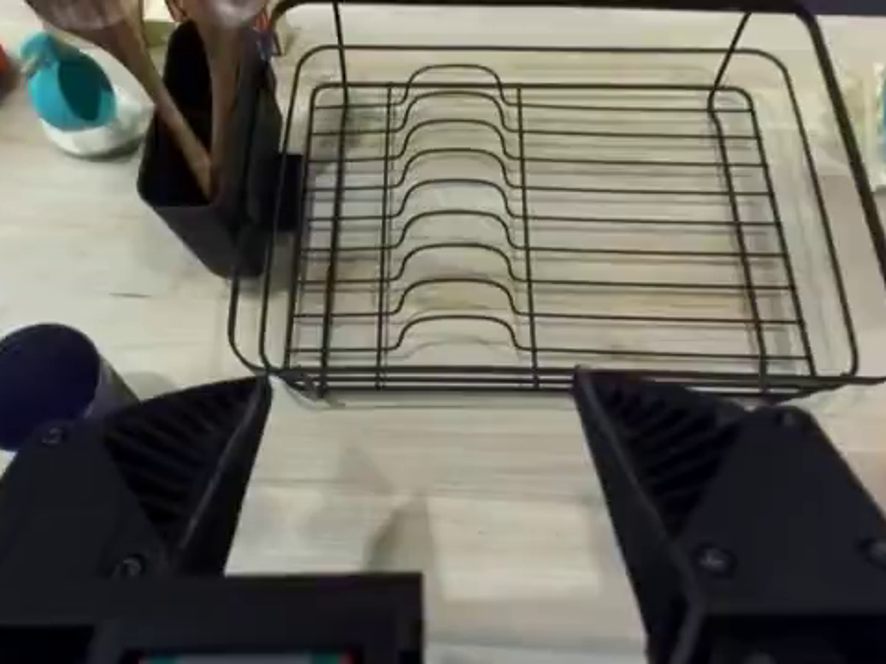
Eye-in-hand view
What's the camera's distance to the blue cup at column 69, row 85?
Depth: 50 cm.
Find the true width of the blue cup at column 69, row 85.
6 cm wide.
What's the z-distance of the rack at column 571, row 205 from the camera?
Somewhere near 54 cm.
